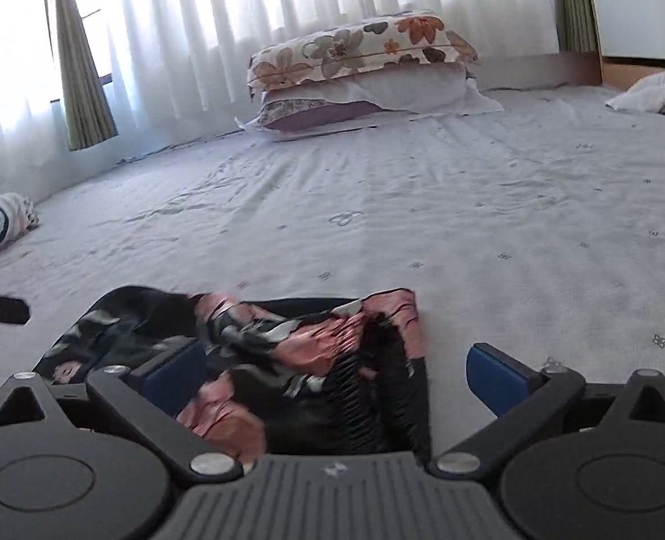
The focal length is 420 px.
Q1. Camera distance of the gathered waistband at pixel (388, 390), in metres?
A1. roughly 0.20 m

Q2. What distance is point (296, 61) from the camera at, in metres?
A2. roughly 1.15 m

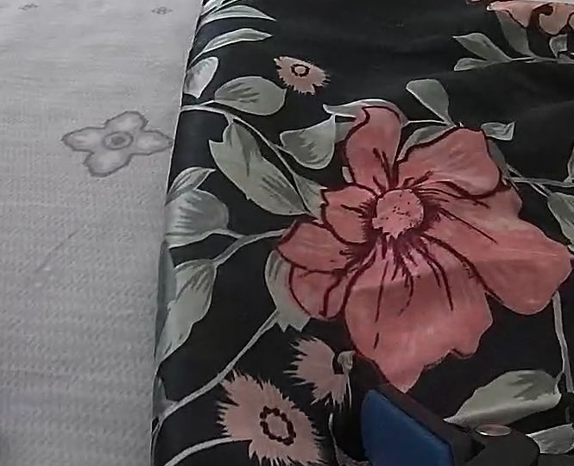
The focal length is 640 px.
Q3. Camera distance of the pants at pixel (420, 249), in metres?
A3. roughly 0.20 m

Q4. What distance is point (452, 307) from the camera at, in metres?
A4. roughly 0.18 m

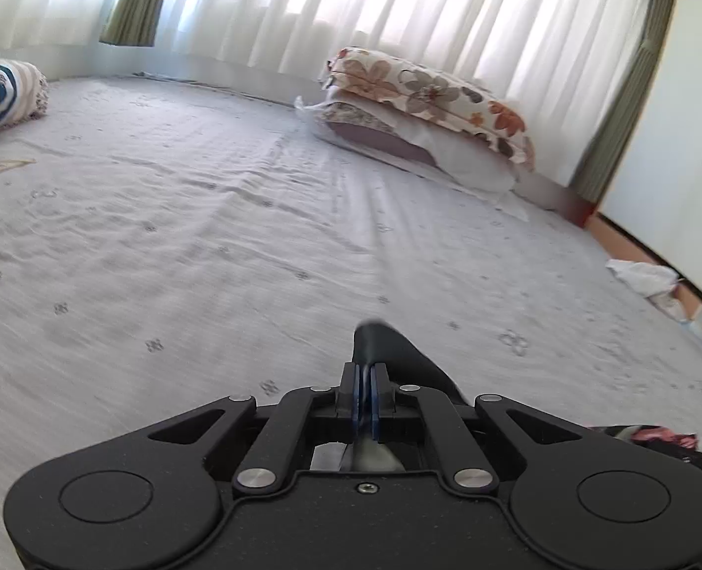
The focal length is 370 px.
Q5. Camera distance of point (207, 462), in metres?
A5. roughly 0.06 m

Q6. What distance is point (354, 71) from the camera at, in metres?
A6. roughly 0.91 m

